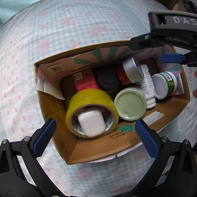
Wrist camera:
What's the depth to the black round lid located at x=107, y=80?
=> Around 0.184m.
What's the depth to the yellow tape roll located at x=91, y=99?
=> Around 0.142m.
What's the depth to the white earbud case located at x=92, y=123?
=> Around 0.160m.
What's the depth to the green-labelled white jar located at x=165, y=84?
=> Around 0.181m.
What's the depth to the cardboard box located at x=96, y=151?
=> Around 0.138m.
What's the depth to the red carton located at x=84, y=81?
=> Around 0.179m.
